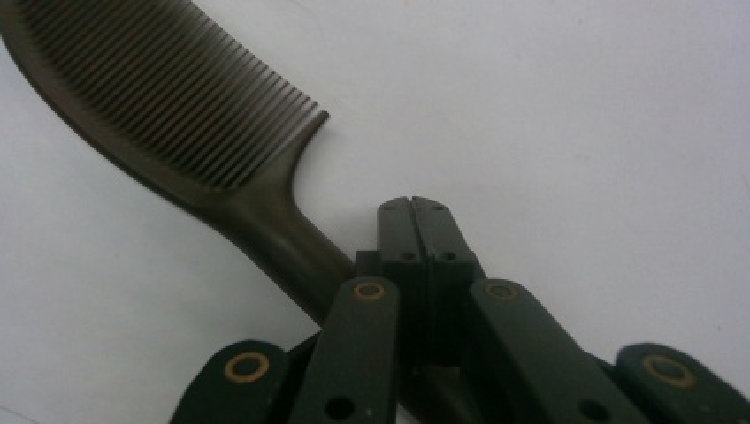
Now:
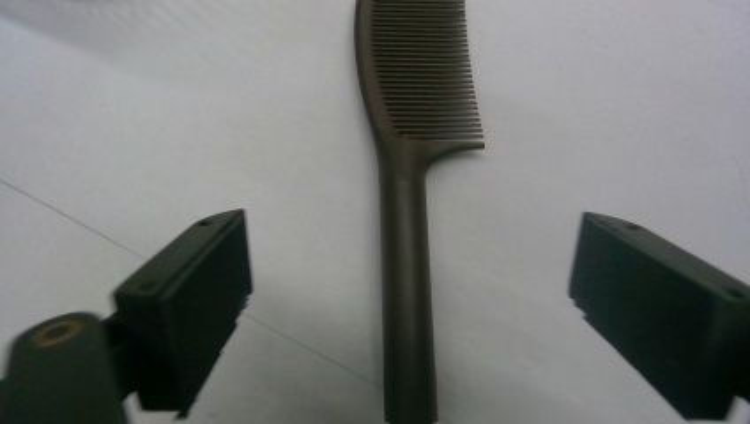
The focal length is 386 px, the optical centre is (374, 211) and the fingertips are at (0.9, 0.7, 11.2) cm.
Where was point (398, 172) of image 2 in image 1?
[269, 229]
